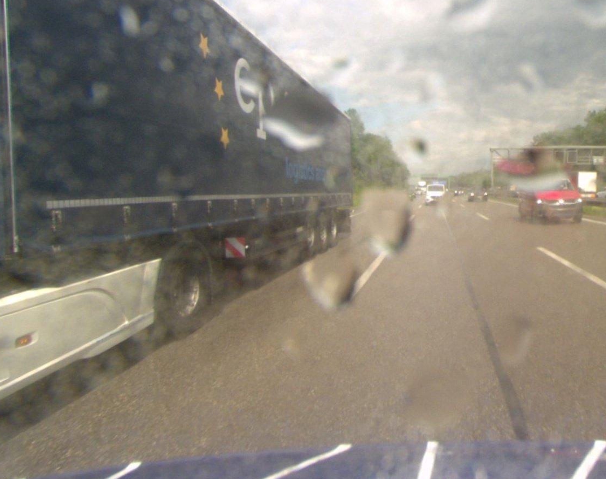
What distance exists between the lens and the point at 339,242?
15.7m

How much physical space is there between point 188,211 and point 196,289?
911mm

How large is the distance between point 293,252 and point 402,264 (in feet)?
7.70

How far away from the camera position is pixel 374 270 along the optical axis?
406 inches

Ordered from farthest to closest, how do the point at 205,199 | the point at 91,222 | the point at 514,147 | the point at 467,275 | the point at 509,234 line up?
1. the point at 514,147
2. the point at 509,234
3. the point at 467,275
4. the point at 205,199
5. the point at 91,222

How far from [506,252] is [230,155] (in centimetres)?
740

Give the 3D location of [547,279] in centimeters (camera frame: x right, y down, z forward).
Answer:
(421, 73, 789)

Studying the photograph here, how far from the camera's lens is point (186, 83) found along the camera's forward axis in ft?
19.4

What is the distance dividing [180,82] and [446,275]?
5594mm

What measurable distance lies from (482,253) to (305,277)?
4502 mm

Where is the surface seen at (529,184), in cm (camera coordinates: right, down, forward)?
(1015, -236, 2045)

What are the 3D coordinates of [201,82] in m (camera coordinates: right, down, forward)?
(-1.10, -1.87, 6.26)

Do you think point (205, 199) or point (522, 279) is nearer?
point (205, 199)

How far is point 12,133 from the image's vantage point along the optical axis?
149 inches

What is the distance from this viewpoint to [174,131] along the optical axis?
18.1 feet

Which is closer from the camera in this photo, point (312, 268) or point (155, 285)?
point (155, 285)

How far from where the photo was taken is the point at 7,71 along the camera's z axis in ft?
12.0

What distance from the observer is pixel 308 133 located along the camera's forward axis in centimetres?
1112

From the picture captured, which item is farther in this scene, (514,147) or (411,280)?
(514,147)

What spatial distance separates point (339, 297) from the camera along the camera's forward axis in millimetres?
7985

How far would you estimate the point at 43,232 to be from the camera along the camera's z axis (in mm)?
4004

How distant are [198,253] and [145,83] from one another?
3.09m

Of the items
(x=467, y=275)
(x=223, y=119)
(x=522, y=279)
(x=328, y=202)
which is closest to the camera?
(x=223, y=119)
